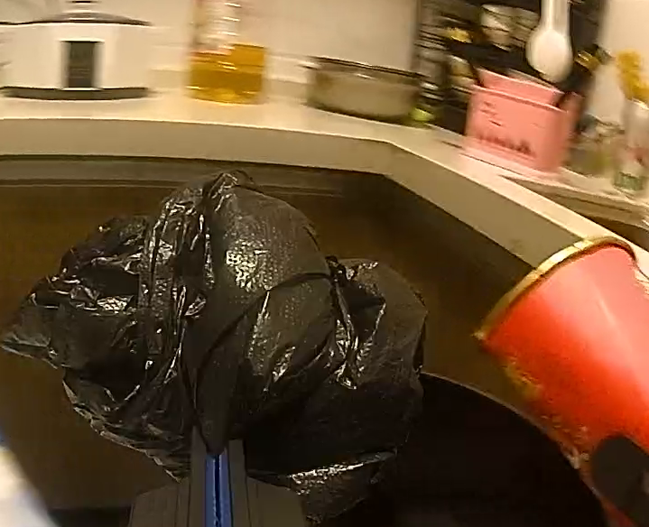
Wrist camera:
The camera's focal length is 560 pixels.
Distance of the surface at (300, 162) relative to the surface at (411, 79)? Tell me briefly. About 19.0 inches, straight-line.
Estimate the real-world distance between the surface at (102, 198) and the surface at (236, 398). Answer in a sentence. They're about 25.4 inches apart.
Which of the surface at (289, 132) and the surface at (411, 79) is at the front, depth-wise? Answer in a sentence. The surface at (289, 132) is closest.
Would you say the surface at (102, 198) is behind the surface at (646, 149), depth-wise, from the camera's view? No
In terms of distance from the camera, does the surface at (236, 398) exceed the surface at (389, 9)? No
